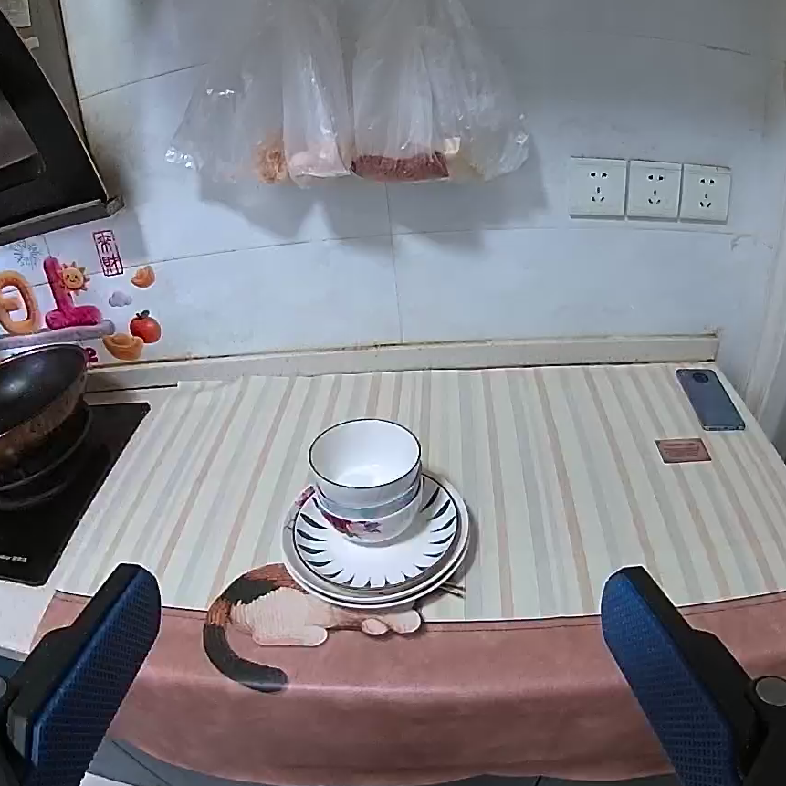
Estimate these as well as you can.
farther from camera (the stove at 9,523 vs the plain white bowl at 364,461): stove
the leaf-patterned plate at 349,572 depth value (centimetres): 57
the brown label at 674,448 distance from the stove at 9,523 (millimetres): 963
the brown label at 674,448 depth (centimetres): 70
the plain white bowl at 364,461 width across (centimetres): 11
